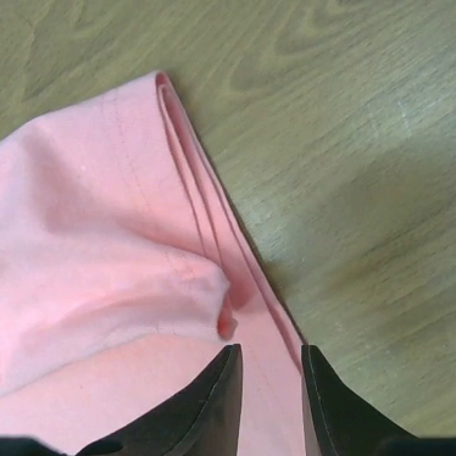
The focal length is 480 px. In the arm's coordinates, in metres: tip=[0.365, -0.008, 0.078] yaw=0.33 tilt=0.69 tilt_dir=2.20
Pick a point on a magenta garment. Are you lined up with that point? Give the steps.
Magenta garment: at (79, 270)
Going straight down, the gripper lands at: (311, 307)
Offset right in the picture: about -0.113 m
Offset up in the picture: about 0.015 m
Picture right, in the arm's axes = (cos(yaw), sin(yaw)) = (cos(0.33), sin(0.33)) = (0.946, 0.324)
Picture up, in the arm's axes = (-sin(yaw), cos(yaw)) = (-0.324, 0.946)
Move = offset right * picture right + offset up * picture up = -0.113 * (0.946, 0.324) + 0.015 * (-0.324, 0.946) = (-0.112, -0.022) m
Goal = tip + move = (0.365, -0.008) + (-0.112, -0.022) = (0.253, -0.030) m
Length of the move = sqrt((-0.112)^2 + (-0.022)^2) = 0.114 m
Lined up (within 0.02 m)? 0.114 >= 0.02, so no
